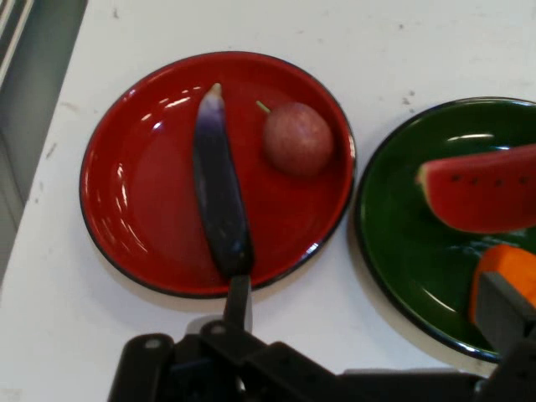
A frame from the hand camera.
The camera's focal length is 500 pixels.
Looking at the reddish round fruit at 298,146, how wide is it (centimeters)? 6.5 centimeters
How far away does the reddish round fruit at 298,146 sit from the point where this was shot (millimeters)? 415 millimeters
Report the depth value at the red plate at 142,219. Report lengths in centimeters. 46.1 centimeters
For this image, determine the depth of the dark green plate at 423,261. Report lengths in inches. 16.1 inches
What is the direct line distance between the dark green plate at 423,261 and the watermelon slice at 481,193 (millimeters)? 73 millimeters
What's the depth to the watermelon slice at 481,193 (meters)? 0.369 meters
